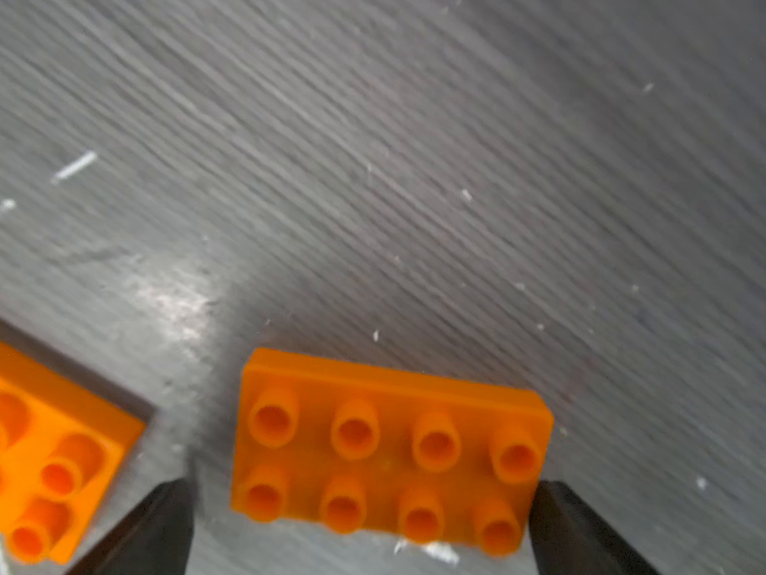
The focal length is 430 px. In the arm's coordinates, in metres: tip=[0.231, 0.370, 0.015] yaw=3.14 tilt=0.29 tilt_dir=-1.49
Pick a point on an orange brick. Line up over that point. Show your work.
Orange brick: pixel (390, 456)
Where the gripper would land: (377, 501)
Error right in the image ≈ 0.003 m
Error up in the image ≈ 0.016 m
Image right, in the arm's axes = (cos(yaw), sin(yaw)) = (cos(3.14), sin(3.14)) = (-1.000, 0.002)
Image up, in the arm's axes = (-sin(yaw), cos(yaw)) = (-0.002, -1.000)
Move = error right × image right + error up × image up = 0.003 × (-1.000, 0.002) + 0.016 × (-0.002, -1.000) = (-0.003, -0.016) m
Target = tip + move = (0.231, 0.370) + (-0.003, -0.016) = (0.228, 0.354) m
Distance to move = √((-0.003)² + (-0.016)²) = 0.016 m
Lined up to begin with (within 0.02 m)? 0.016 < 0.02, so yes
